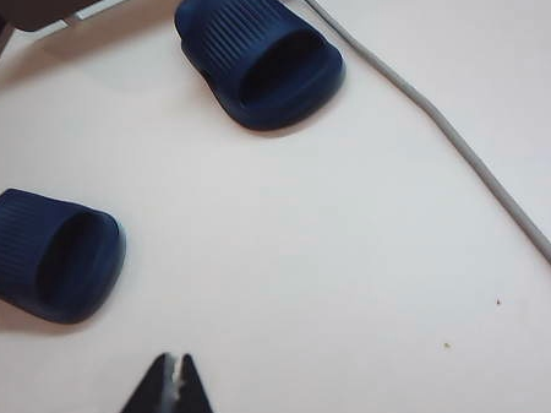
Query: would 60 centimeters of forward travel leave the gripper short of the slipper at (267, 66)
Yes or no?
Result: no
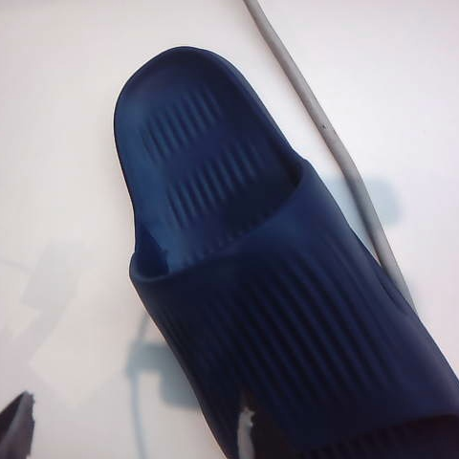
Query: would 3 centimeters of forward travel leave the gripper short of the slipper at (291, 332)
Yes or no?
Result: yes
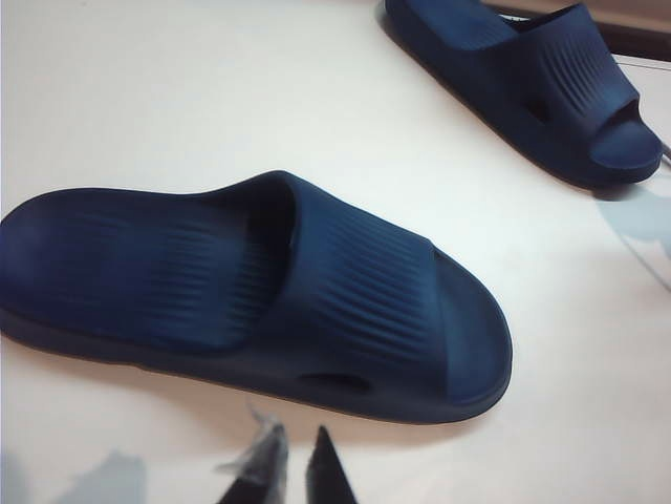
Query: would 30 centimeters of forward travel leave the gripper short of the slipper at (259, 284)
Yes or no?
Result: no
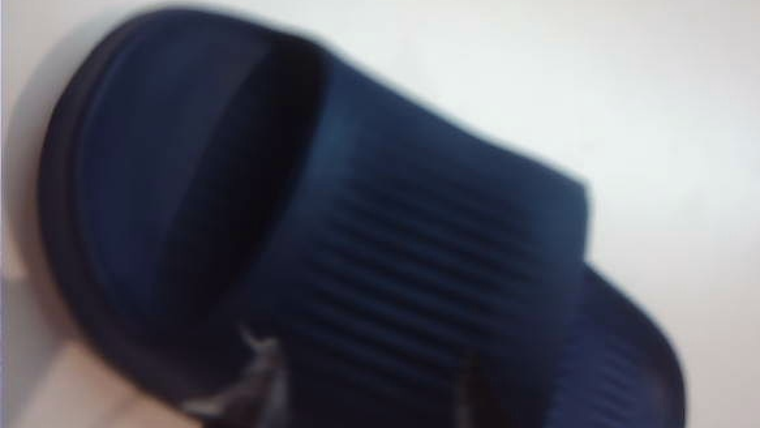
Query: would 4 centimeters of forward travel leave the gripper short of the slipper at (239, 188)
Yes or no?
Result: yes
